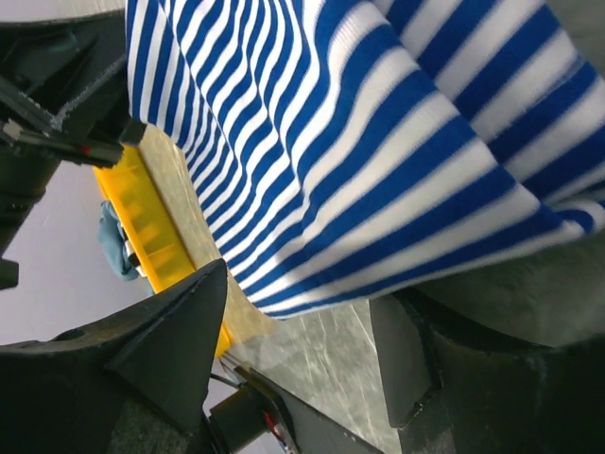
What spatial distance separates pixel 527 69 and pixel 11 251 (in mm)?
816

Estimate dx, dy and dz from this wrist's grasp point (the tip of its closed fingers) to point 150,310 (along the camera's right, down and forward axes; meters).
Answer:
(-0.035, 0.003, -0.056)

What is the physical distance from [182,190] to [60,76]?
20.3cm

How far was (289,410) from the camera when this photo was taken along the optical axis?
39.5cm

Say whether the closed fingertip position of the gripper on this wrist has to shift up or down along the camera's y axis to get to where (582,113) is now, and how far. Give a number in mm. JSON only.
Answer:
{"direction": "up", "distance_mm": 39}

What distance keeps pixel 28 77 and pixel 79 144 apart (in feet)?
0.136

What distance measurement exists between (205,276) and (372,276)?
56 millimetres

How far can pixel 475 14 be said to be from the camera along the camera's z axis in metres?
0.075

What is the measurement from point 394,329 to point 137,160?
511 millimetres

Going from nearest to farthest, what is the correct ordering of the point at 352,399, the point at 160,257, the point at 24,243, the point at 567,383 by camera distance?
the point at 567,383 < the point at 352,399 < the point at 160,257 < the point at 24,243

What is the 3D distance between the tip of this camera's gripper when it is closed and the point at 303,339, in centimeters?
12.7

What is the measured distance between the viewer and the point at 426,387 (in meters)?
0.074

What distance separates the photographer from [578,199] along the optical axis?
7.6 centimetres

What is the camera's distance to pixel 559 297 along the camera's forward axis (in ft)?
0.290

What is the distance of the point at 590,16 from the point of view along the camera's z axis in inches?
2.49

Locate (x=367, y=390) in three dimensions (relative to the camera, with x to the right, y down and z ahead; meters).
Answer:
(0.032, 0.092, 0.206)

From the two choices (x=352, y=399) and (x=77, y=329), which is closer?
(x=77, y=329)

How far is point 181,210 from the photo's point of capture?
0.444 meters

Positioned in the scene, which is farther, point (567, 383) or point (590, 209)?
point (590, 209)

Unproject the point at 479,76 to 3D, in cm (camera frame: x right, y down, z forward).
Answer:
(3.5, -3.1, 7.7)

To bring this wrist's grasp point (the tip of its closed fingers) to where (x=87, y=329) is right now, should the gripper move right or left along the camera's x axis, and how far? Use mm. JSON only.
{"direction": "left", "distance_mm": 44}

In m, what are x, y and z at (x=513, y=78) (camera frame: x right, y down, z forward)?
(0.041, -0.029, 0.074)

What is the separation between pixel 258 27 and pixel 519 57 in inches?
2.92

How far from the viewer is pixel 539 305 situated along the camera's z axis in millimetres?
94

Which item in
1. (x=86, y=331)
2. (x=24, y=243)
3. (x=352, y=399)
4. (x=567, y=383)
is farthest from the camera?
(x=24, y=243)

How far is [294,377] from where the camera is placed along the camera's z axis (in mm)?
328

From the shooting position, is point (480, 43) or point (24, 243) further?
point (24, 243)
